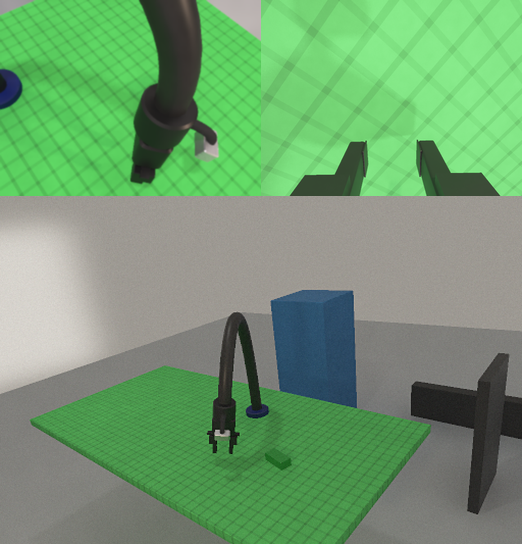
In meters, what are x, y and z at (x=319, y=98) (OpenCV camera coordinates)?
(-0.059, 0.000, 0.119)

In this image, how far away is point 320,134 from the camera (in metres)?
0.130

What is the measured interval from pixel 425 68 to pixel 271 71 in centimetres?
12.0

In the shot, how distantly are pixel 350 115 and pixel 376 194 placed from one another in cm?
10.4

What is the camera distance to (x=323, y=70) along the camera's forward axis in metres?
0.113

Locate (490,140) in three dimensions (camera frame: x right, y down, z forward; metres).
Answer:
(0.115, 0.049, 0.173)

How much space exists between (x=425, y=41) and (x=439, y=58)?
1.9cm

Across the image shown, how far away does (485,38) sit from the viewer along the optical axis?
0.425 ft

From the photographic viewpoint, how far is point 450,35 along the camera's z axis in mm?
123

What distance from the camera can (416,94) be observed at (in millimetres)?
135

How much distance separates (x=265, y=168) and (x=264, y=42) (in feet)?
0.361

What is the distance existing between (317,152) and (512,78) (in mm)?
203

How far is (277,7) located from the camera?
94 millimetres

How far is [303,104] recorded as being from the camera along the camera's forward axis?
0.389 ft

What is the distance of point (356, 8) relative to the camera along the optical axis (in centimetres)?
10.3

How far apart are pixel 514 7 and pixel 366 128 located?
0.540 ft

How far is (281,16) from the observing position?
9.6 centimetres

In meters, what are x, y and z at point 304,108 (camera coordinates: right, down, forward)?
(-0.072, 0.009, 0.120)
